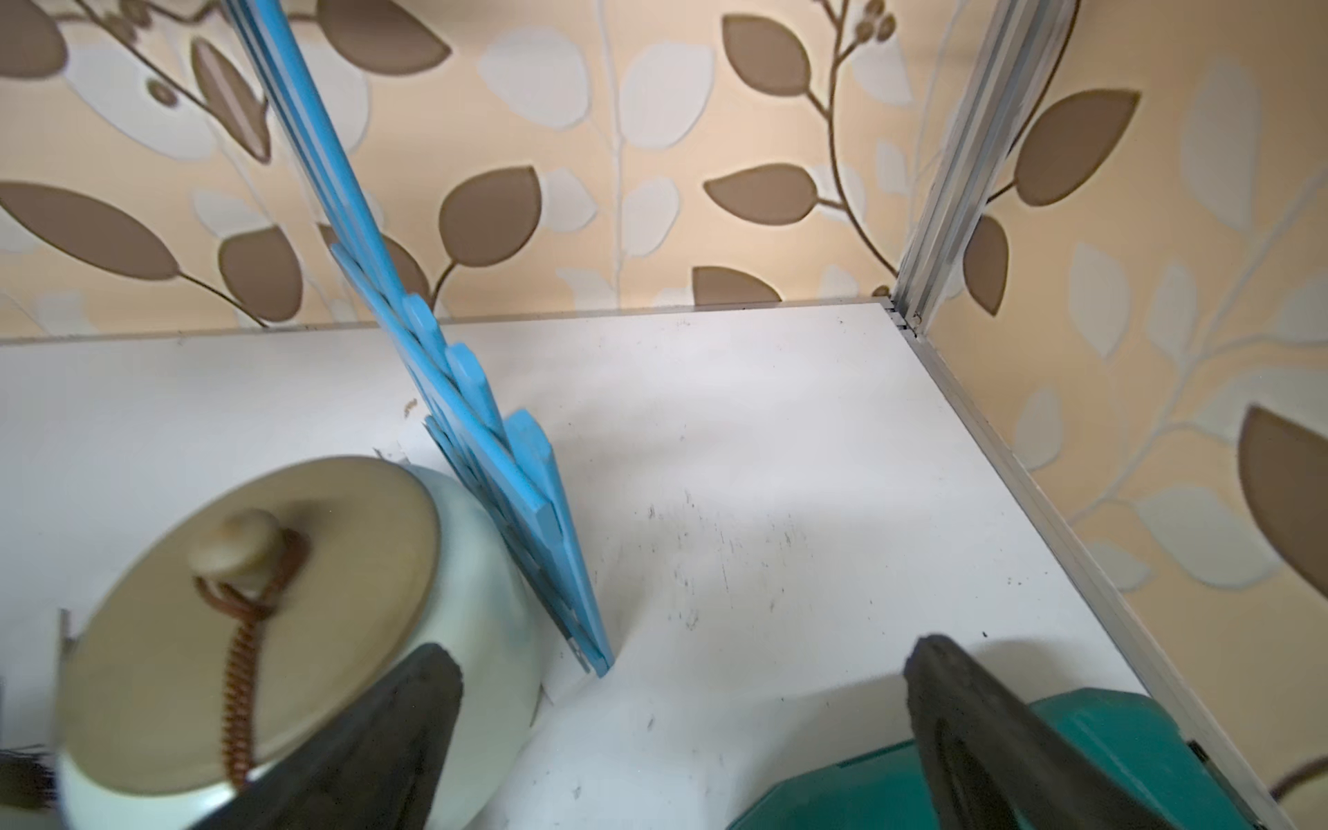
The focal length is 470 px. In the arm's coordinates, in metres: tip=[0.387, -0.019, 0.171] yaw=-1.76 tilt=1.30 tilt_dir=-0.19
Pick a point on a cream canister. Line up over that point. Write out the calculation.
Cream canister: at (252, 631)
Spot straight below the gripper: (676, 823)
Offset right in the image ≈ -0.123 m
Offset up in the image ≈ 0.020 m
Image right, in the arm's axes = (cos(yaw), sin(yaw)) = (cos(-1.76), sin(-1.76)) = (-0.188, -0.982)
Image up, in the arm's axes = (-sin(yaw), cos(yaw)) = (0.982, -0.188)
Move = offset right × image right + offset up × image up = -0.123 × (-0.188, -0.982) + 0.020 × (0.982, -0.188) = (0.043, 0.117) m
Goal = tip + move = (0.387, -0.019) + (0.043, 0.117) = (0.430, 0.098) m
Length of the move = √(0.043² + 0.117²) = 0.125 m
Lined up to begin with (within 0.02 m)? 0.125 ≥ 0.02, so no
